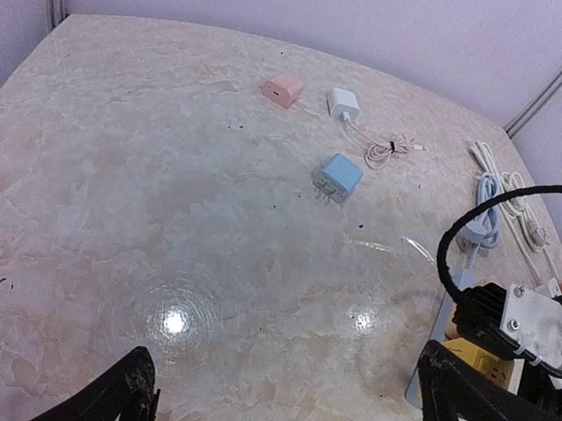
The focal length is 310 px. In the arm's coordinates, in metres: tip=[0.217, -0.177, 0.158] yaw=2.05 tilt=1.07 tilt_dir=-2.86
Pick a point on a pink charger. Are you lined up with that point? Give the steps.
Pink charger: at (285, 87)
Spot straight below the gripper: (220, 379)
Offset right in the image ≈ 0.051 m
Offset up in the image ≈ 0.347 m
Image right, in the arm's axes = (cos(yaw), sin(yaw)) = (cos(2.05), sin(2.05)) = (-0.461, 0.887)
Image up, in the arm's axes = (-sin(yaw), cos(yaw)) = (-0.887, -0.461)
Move = offset right * image right + offset up * image up = 0.051 * (-0.461, 0.887) + 0.347 * (-0.887, -0.461) = (-0.331, -0.115) m
New position = tip + move = (0.217, -0.177) + (-0.331, -0.115) = (-0.114, -0.292) m
Length of the move = sqrt((-0.331)^2 + (-0.115)^2) = 0.350 m
Lined up (within 0.02 m)? 0.350 >= 0.02, so no
